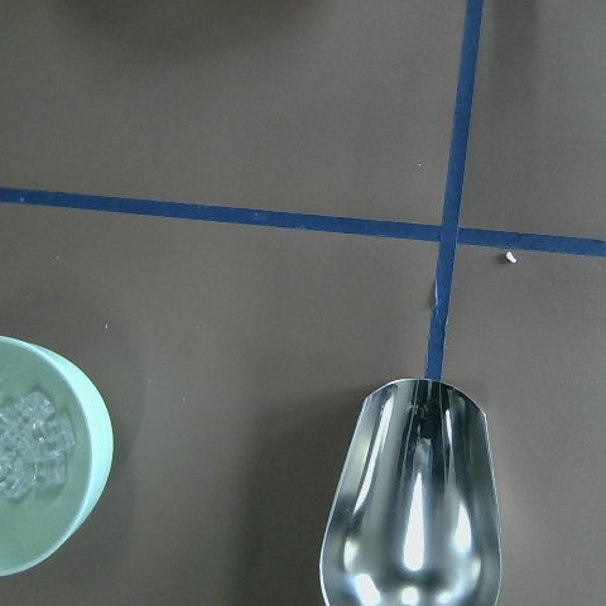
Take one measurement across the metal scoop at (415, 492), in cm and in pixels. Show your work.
Real size: about 9.0 cm
Edges: (336, 492), (494, 492)
Size in the image = 494 - 336 = 158 px
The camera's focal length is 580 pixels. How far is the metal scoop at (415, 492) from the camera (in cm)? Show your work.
Distance from the camera = focal length * real size / size in the image = 580 * 9.0 / 158 = 33.0 cm
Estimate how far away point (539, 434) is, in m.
0.347
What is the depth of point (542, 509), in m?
0.345
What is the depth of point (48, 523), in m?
0.362
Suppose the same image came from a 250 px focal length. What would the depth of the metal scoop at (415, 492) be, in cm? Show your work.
Distance from the camera = focal length * real size / size in the image = 250 * 9.0 / 158 = 14.2 cm
